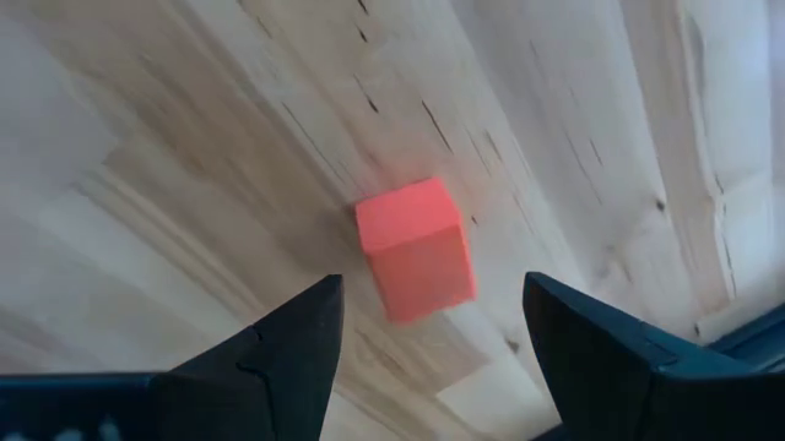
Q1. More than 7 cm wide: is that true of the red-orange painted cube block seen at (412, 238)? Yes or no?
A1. No

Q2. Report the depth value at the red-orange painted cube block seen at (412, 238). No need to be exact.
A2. 12 cm

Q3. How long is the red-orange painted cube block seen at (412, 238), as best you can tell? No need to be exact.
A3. 4 cm

